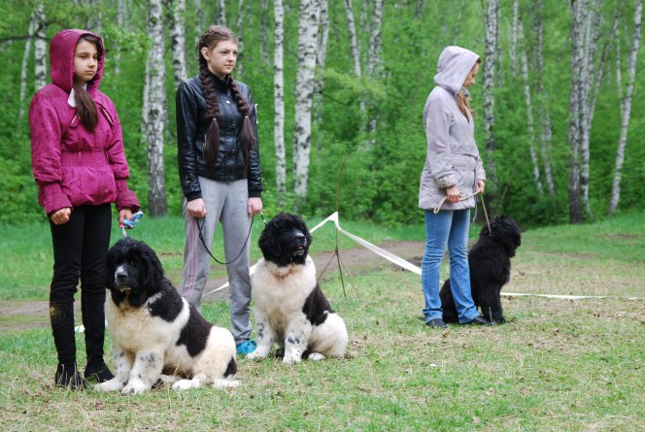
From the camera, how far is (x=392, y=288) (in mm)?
10054

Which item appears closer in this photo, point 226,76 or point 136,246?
point 136,246

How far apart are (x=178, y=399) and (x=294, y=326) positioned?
54.2 inches

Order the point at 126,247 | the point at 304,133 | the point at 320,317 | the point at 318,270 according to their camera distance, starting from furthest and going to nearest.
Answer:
1. the point at 304,133
2. the point at 318,270
3. the point at 320,317
4. the point at 126,247

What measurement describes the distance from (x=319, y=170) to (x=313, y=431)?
58.1 feet

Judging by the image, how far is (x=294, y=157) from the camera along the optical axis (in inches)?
779

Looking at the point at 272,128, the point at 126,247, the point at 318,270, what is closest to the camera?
the point at 126,247

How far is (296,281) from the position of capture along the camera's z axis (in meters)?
5.77

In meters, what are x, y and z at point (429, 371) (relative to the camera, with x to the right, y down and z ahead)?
(0.77, 1.12, 5.43)

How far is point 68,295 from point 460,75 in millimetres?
4159

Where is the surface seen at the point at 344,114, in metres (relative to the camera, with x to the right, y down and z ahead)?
(0.78, -3.63, 26.88)

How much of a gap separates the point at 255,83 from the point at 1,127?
8833 mm

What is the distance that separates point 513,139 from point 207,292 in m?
19.9

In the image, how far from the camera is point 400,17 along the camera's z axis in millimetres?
29976

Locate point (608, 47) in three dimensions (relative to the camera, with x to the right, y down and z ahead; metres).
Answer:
(10.97, -6.48, 28.90)

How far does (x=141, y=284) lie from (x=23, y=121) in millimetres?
21594

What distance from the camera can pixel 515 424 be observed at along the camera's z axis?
13.6ft

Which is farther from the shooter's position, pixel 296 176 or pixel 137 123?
pixel 137 123

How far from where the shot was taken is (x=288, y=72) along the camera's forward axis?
101 feet

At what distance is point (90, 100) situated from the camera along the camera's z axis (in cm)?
481

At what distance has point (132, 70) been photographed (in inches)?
1073

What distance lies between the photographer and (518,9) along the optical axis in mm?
31720
